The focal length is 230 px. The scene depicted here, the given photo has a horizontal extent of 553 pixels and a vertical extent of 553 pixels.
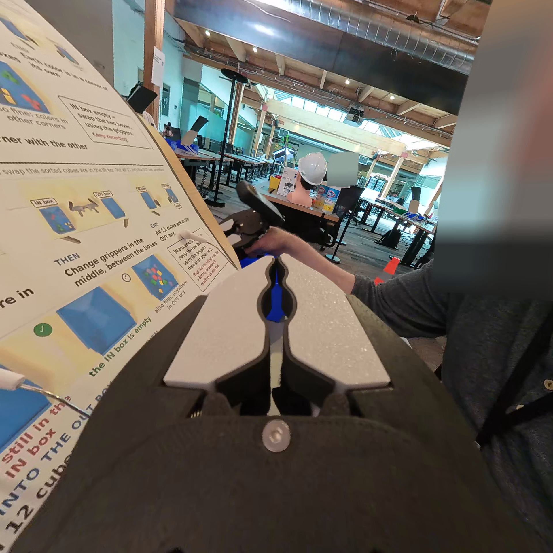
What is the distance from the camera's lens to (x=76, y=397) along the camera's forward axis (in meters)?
0.11

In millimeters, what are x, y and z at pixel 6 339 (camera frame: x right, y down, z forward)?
(-113, 26, 97)

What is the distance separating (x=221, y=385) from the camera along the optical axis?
0.06 meters

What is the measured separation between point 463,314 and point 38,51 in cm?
59.4

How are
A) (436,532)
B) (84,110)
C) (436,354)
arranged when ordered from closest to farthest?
1. (436,532)
2. (84,110)
3. (436,354)

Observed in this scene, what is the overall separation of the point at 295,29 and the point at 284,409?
4.77 metres

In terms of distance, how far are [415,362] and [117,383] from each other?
0.08 meters

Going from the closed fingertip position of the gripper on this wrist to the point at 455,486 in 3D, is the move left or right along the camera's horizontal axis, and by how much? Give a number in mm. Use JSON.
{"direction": "right", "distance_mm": 32}

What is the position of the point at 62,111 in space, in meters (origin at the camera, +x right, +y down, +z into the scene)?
(-0.155, -0.119, 0.168)

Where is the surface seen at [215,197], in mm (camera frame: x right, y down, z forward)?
(-1091, -1421, 4155)

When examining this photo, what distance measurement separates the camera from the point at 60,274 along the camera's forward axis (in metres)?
0.12

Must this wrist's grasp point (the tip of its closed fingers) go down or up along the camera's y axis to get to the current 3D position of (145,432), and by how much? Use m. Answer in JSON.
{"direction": "down", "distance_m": 0.046}

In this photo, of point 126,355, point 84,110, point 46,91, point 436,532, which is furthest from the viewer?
point 84,110

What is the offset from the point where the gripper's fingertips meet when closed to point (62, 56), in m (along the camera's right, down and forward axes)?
(-0.186, -0.179, 0.057)

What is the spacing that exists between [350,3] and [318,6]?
0.37 m

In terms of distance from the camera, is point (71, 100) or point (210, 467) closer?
point (210, 467)

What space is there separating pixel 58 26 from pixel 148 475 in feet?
26.34

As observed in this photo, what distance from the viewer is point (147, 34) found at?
3.29 meters

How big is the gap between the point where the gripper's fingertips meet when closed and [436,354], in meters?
2.46

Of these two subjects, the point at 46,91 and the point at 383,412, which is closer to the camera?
the point at 383,412

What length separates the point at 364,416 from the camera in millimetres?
56

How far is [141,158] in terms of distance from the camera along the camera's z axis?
230mm

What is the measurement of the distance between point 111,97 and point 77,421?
0.28 meters

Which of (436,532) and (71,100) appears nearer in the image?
(436,532)

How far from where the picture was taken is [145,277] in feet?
0.58

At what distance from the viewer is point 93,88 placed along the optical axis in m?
0.21

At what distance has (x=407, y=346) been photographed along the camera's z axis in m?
0.07
